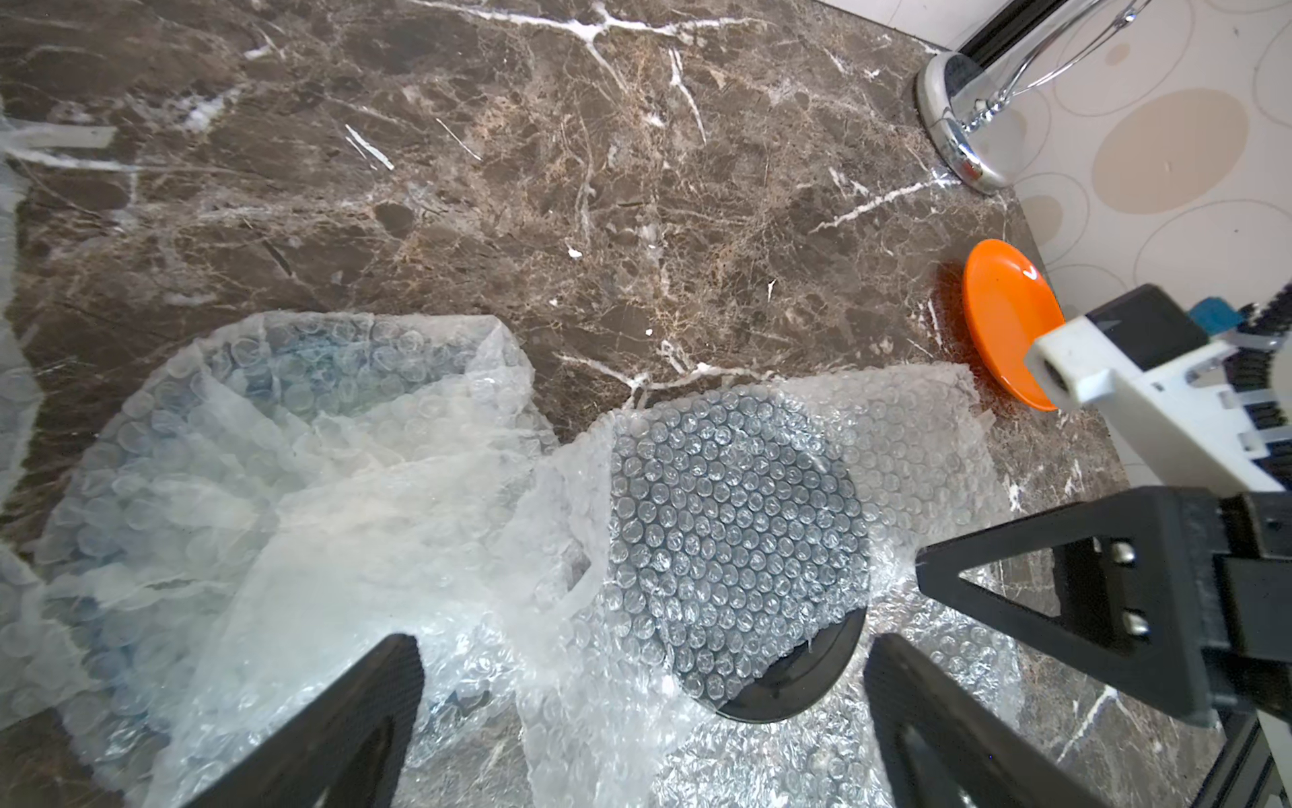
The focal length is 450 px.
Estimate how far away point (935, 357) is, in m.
0.365
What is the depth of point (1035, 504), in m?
0.376
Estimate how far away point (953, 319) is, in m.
0.390
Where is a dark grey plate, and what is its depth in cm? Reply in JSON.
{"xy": [788, 691], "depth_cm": 21.3}
